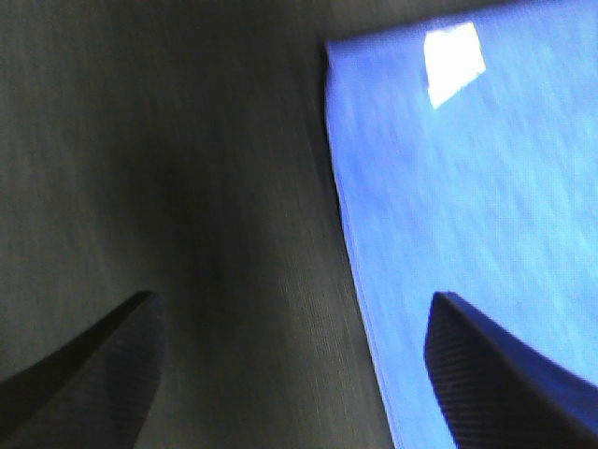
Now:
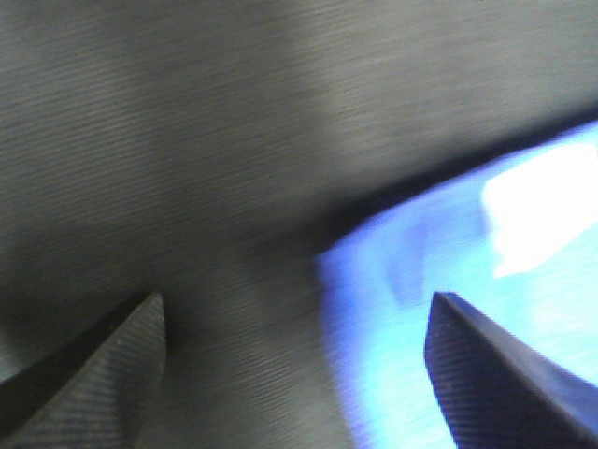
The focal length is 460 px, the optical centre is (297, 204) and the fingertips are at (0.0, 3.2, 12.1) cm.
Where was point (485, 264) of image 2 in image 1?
[425, 94]
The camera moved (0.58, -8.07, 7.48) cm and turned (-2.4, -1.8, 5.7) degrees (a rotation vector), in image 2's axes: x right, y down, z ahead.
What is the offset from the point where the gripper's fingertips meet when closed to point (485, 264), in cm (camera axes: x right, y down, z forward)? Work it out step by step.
Same point in image 1: (425, 94)
Lens distortion: small
With the camera's turn undone = (425, 94) rotated by (2.4, 1.8, -5.7) degrees = (429, 59)
Disparity in y = 59 − 264 = -205 px
Pixels from centre = 59 − 204 = -145 px
Depth = (focal length × move down − pixels from centre × move ahead) ÷ disparity = (460 × (-8.07) − (-145) × 7.48) ÷ (-205) = (-3712.2 − (-1084.6)) ÷ (-205) = -2627.6 ÷ (-205) = 12.8 cm
Right of the camera = (x − centre x) × depth ÷ focal length = (485 − 297) × 12.8 ÷ 460 = 5.2 cm
Down from the camera = (y − centre y) × depth ÷ focal length = (264 − 204) × 12.8 ÷ 460 = 1.7 cm
Offset = (right, down, depth) − fingertips = (5.2, 1.7, 12.8) − (0.0, 3.2, 12.1) = (5.2, -1.5, 0.7) cm
Is that point where the fingertips would close? no
